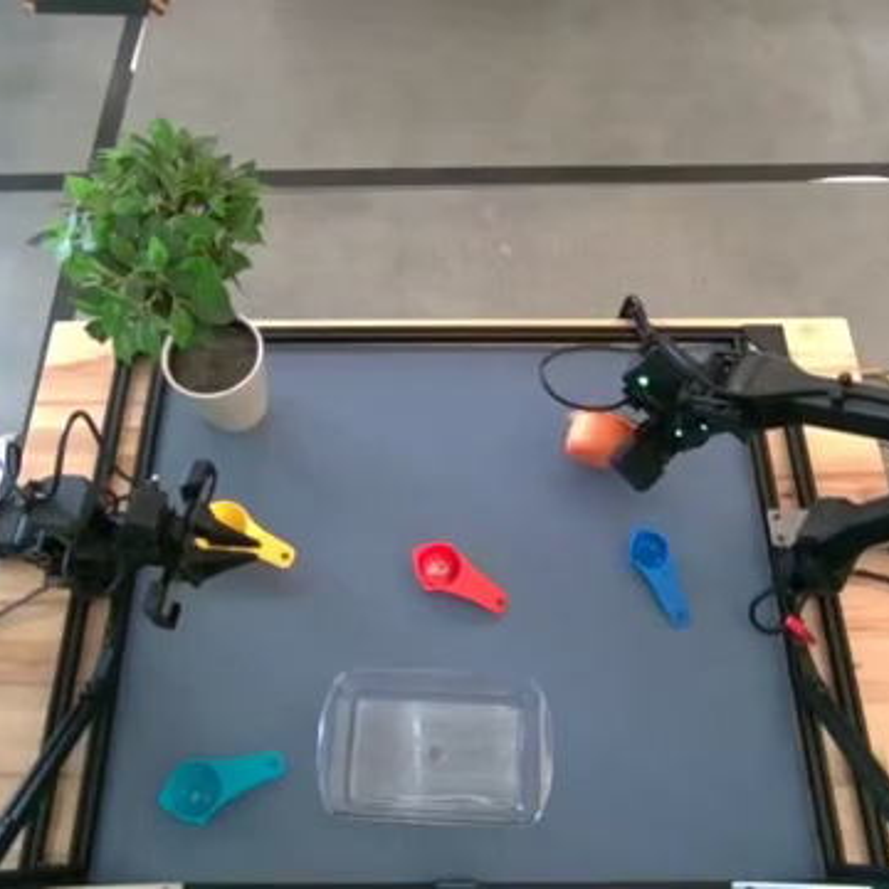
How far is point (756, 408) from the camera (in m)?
0.780
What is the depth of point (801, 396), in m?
0.761
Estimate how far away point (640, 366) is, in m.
0.853
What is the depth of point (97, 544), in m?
0.844
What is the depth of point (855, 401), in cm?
73.4
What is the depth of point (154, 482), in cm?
81.4
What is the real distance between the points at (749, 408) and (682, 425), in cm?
12.1
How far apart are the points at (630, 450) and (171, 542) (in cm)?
53.7
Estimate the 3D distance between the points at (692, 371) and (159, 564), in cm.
60.6
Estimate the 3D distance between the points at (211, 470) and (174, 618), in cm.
16.8
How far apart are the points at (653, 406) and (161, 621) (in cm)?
59.5
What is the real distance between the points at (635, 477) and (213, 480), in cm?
49.8
